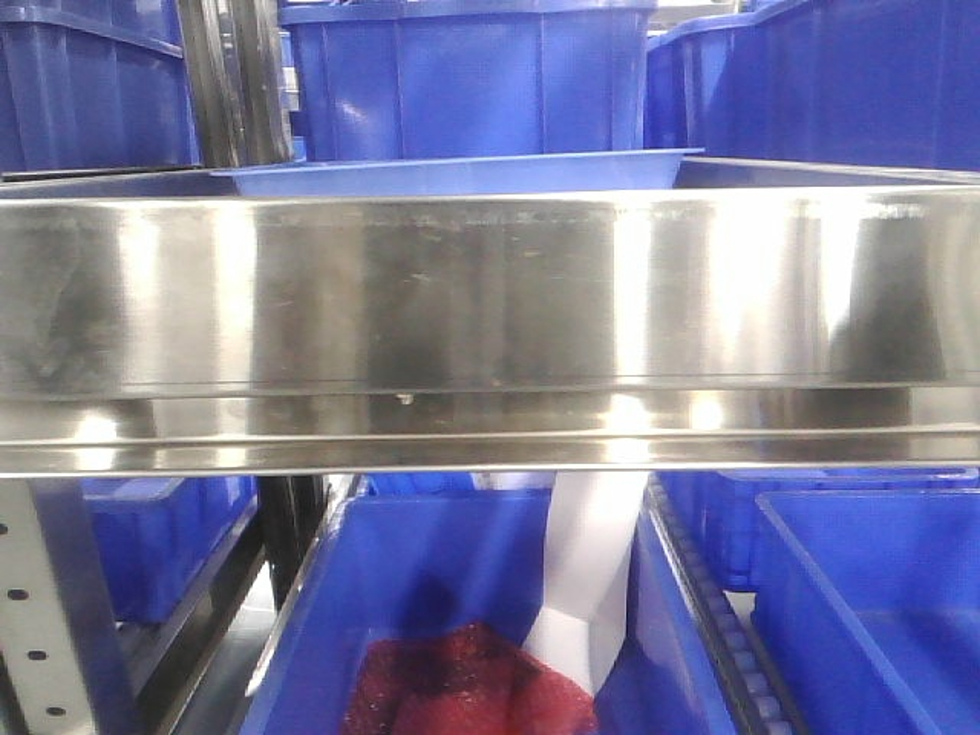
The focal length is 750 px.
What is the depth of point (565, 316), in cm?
25.9
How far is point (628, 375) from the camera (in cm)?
26.4
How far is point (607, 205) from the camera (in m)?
0.250
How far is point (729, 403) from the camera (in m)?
0.300
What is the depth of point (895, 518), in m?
0.898
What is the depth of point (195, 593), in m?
0.965
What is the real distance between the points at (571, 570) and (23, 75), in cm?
75.6
